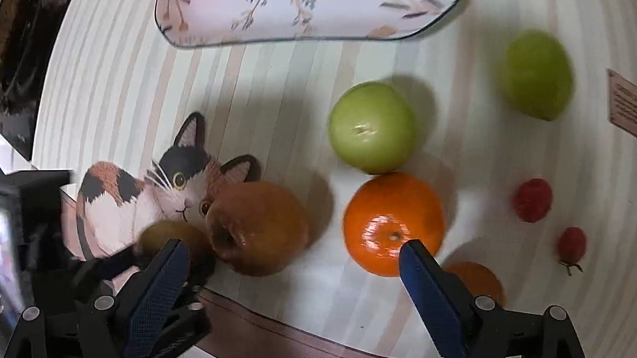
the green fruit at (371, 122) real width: 0.049m.
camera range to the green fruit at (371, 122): 0.141m.
